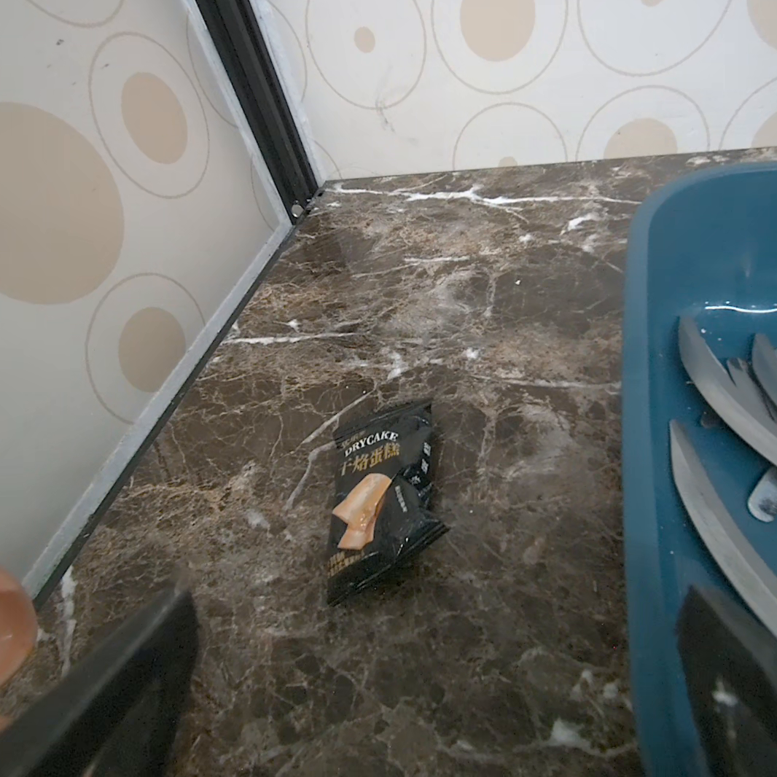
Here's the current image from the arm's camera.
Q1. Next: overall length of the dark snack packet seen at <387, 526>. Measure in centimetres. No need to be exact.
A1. 7 centimetres or so.

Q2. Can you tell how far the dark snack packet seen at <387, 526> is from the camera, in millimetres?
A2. Its depth is about 188 millimetres.

